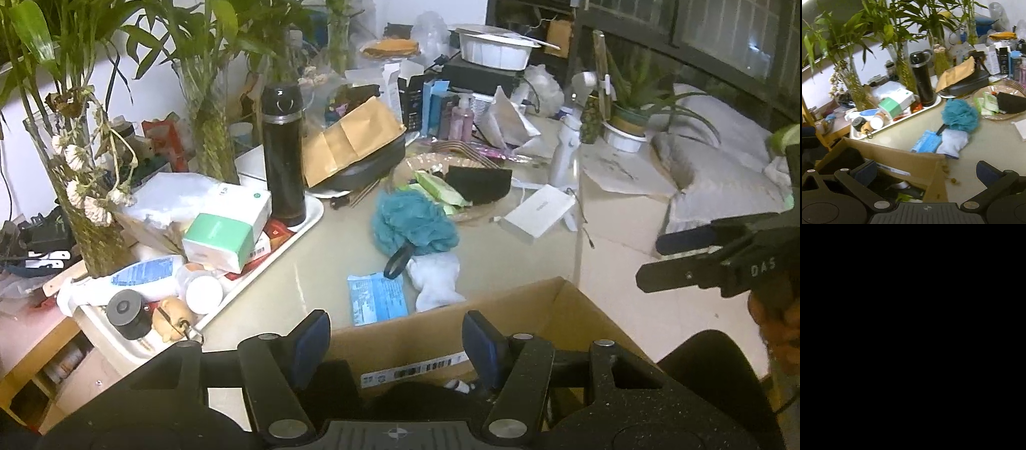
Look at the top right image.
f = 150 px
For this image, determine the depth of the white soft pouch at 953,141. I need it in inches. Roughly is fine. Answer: It's about 17 inches away.
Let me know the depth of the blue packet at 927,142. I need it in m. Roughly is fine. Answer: Roughly 0.48 metres.
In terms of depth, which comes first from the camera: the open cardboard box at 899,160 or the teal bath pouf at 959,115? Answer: The open cardboard box is closer.
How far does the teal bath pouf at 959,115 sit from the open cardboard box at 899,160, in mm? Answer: Approximately 250 millimetres.
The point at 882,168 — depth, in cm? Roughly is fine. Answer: That's 33 centimetres.
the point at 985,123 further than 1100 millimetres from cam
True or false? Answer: false
